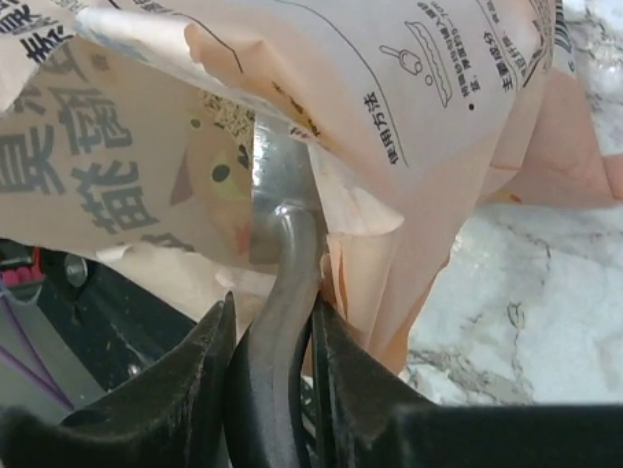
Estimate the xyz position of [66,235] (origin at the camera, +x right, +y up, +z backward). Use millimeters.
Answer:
(-73, 0, -159)

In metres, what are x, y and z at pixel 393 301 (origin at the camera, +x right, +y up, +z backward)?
(0.021, -0.017, -0.141)

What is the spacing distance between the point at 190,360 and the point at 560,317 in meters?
0.22

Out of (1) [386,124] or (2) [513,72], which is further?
(2) [513,72]

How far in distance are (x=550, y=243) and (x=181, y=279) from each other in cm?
18.2

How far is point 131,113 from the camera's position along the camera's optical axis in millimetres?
155

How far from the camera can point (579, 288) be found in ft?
0.84

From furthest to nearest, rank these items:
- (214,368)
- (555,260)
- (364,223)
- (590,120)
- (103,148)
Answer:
(555,260) → (590,120) → (103,148) → (364,223) → (214,368)

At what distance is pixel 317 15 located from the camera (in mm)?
128

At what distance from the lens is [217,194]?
0.559 ft

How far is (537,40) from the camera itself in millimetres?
167

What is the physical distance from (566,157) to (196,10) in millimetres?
166

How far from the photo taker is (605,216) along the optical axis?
248 millimetres

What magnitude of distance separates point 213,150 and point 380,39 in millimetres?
65

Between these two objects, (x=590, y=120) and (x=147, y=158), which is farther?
(x=590, y=120)

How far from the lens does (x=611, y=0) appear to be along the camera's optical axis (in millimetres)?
238

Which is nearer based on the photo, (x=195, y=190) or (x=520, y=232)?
(x=195, y=190)

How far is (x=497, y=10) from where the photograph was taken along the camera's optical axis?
156mm

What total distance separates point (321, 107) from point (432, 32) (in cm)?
4.6

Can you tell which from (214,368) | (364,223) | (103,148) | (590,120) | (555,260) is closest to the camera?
(214,368)

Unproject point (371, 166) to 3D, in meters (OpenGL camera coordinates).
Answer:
(0.013, 0.015, -0.122)

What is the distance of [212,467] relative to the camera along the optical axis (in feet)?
0.33

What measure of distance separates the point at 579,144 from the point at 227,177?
0.15 metres
